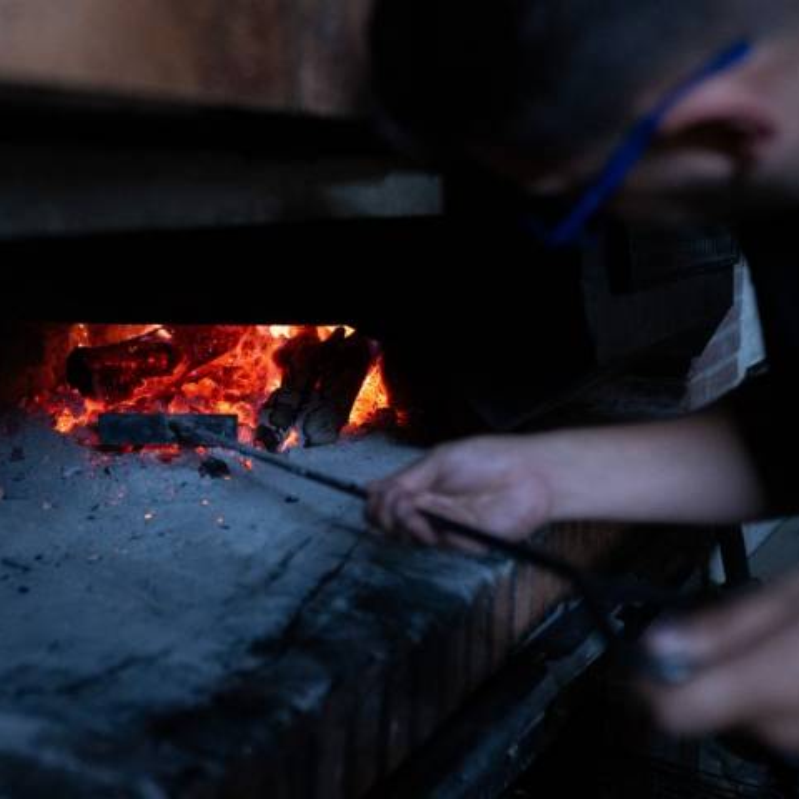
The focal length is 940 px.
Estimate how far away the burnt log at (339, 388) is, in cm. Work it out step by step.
Endpoints: (358, 332), (307, 446)
Real size ≈ 23.6 cm
Size in pixels = √((358 - 307)² + (446 - 332)²) = 125 px
Distance from the camera = focal length × real size / size in pixels = 940 × 23.6 / 125 = 177.5 cm
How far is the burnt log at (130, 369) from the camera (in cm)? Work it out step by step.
Endpoints: (65, 381), (180, 354)
Real size ≈ 23.8 cm
Size in pixels = √((180 - 65)² + (381 - 354)²) = 118 px
Distance from the camera = focal length × real size / size in pixels = 940 × 23.8 / 118 = 189.6 cm
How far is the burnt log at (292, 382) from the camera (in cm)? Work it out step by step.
Endpoints: (307, 327), (271, 450)
Real size ≈ 24.3 cm
Size in pixels = √((307 - 271)² + (450 - 327)²) = 128 px
Distance from the camera = focal length × real size / size in pixels = 940 × 24.3 / 128 = 178.5 cm
